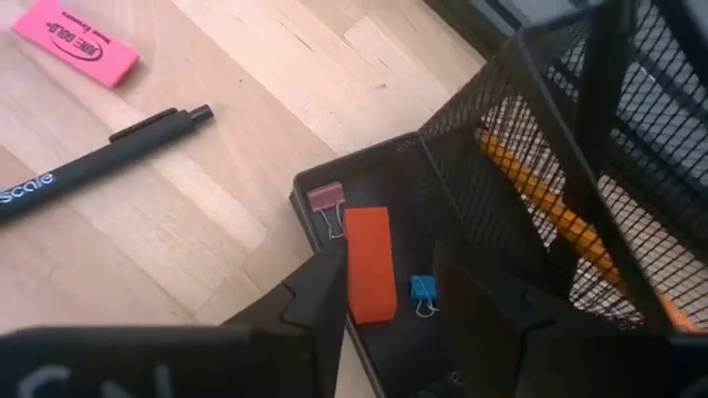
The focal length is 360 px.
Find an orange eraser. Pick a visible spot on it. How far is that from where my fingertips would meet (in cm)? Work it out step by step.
Where the fingertips would meet: at (387, 258), depth: about 10.9 cm
Orange eraser: at (371, 263), depth: about 15.2 cm
Ahead = object depth - fingertip depth = 15.2 - 10.9 = 4.3 cm
Right of the fingertips: about -0.3 cm
Down from the fingertips: about 0.9 cm
Straight-line distance = sqrt(ahead^2 + right^2 + down^2) = sqrt(4.3^2 + (-0.3)^2 + 0.9^2) = 4.4 cm
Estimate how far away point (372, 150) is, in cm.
15.6
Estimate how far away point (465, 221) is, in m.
0.15
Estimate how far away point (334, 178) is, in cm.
16.0
